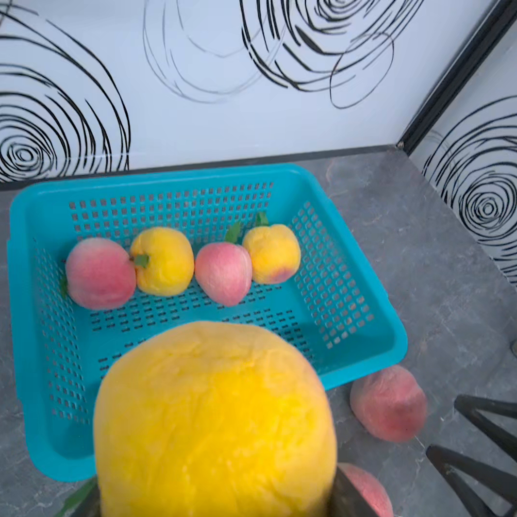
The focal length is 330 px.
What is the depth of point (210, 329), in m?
0.090
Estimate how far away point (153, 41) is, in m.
0.416
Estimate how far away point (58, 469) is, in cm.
22.1
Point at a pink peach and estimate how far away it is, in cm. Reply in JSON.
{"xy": [99, 265], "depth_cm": 33.7}
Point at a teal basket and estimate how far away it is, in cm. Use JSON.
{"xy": [328, 310], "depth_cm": 40.5}
